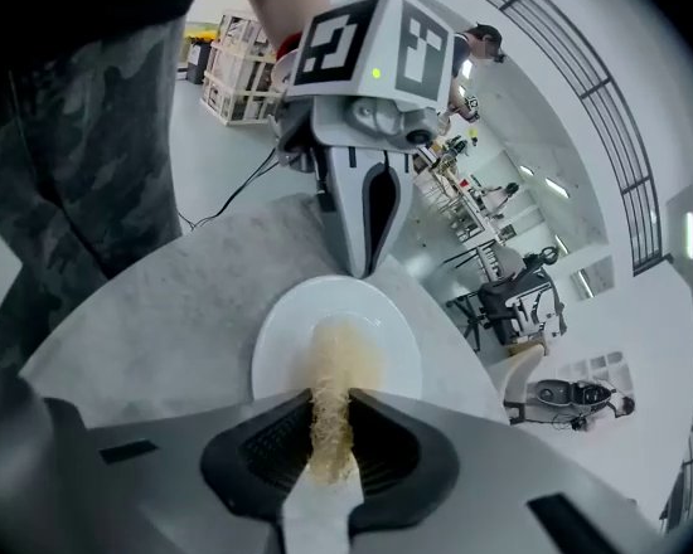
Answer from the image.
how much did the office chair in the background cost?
i can't tell its price from a photo.

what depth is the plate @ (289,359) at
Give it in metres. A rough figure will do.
The estimated depth of the plate @ (289,359) from the camera is 0.11 meters.

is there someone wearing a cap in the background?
yes, there is

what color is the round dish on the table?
white

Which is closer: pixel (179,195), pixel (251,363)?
Checking pixel (179,195) against pixel (251,363), the one with less depth is pixel (251,363).

